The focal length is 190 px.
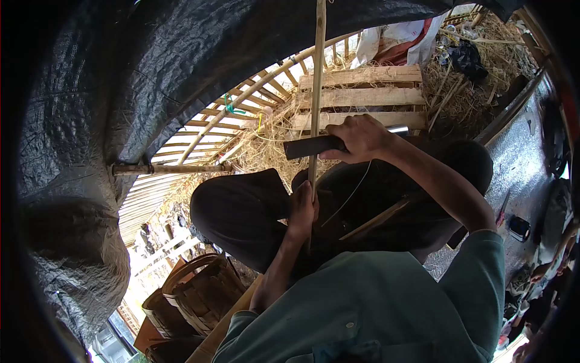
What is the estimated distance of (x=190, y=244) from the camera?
1593 millimetres

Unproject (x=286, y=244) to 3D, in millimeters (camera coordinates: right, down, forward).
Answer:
(-31, 128, 350)

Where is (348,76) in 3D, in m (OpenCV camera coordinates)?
(0.219, -0.483, 0.757)

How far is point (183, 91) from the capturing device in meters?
0.433

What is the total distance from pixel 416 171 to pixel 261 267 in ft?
1.202

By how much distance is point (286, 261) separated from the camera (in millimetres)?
357

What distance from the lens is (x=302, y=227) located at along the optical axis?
0.355 metres

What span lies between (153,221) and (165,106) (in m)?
2.383

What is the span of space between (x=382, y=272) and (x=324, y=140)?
0.259 metres

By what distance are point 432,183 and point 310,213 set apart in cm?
23.5

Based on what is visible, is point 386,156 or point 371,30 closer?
point 386,156

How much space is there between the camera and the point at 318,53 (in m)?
0.286

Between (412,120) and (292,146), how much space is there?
573 millimetres

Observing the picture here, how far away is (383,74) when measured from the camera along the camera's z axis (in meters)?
0.675

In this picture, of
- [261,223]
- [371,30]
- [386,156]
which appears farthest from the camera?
[371,30]

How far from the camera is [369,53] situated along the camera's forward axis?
2.627ft

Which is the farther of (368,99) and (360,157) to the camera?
(368,99)

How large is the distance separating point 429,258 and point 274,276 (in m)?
0.510

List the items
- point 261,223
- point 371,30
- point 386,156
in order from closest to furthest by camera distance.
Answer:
point 386,156 → point 261,223 → point 371,30

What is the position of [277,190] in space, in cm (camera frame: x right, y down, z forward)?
(-7.1, 3.2, 53.4)

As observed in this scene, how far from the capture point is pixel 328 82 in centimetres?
79.9

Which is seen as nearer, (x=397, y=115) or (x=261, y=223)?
(x=261, y=223)

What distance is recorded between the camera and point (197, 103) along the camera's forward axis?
1.969 feet
